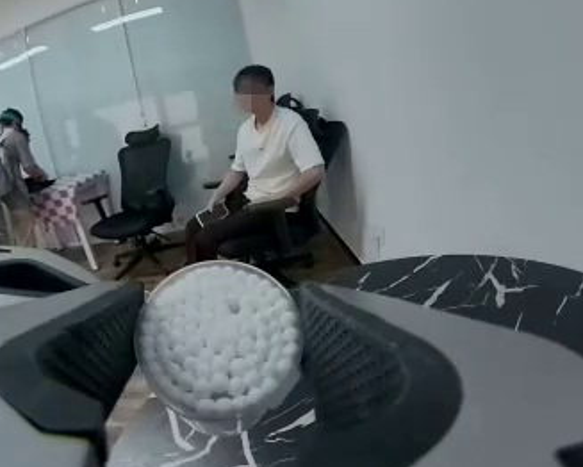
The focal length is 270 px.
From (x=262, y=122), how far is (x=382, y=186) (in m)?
0.654

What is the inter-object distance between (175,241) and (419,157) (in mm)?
2093

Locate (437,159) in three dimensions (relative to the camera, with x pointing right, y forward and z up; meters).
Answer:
(0.460, 0.809, 0.202)

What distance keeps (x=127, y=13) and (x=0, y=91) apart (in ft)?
5.910

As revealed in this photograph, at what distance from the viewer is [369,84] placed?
102.9 centimetres

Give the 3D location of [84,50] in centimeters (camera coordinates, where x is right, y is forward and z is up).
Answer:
(-195.3, 167.3, 168.2)

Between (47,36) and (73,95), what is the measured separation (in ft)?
2.435

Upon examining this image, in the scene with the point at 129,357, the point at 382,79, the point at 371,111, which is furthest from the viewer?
the point at 371,111

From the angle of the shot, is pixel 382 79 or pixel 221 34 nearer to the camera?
pixel 382 79

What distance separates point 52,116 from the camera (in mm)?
1885

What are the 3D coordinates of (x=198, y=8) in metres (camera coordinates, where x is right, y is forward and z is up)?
(-0.757, 1.780, 2.026)

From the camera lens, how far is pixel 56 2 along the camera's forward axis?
132.4 cm

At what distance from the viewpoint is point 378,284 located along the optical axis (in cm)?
54.3

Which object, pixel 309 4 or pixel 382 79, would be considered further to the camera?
pixel 309 4

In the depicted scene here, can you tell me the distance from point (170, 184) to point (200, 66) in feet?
4.010

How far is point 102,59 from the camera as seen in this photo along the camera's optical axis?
1.769 m

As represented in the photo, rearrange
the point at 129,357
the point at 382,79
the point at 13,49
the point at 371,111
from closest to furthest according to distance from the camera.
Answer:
the point at 129,357
the point at 382,79
the point at 371,111
the point at 13,49

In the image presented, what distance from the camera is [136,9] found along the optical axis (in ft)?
5.346

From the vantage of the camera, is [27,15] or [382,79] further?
[27,15]

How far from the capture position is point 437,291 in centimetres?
49.7

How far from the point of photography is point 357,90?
1.135 metres

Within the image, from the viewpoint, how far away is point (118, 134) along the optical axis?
2152mm

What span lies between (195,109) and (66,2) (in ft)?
5.980
